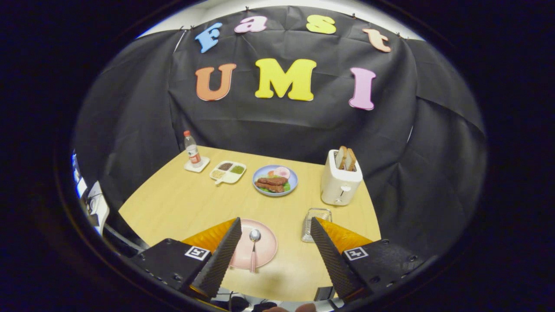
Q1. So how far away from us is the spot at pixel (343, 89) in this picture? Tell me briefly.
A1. About 64.8 cm.

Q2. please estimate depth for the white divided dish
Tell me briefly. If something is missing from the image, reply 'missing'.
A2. Depth: 64.3 cm.

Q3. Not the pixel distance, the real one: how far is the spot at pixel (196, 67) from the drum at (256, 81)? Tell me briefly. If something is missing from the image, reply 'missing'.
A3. missing

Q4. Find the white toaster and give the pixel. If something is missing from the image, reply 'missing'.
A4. (339, 182)

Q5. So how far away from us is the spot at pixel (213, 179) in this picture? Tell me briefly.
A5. Around 60.1 cm.

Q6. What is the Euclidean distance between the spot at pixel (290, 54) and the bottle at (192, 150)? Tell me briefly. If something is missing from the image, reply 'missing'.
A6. Somewhere around 81.6 cm.

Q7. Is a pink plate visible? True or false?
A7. True.

